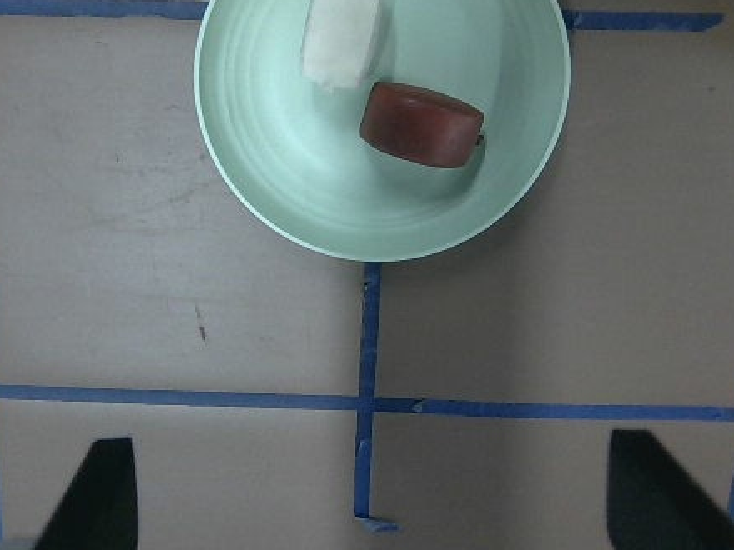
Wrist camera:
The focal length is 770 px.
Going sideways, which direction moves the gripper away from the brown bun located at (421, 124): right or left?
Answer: left
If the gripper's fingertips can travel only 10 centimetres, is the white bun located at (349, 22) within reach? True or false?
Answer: false
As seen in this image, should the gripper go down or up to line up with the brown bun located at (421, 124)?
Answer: up
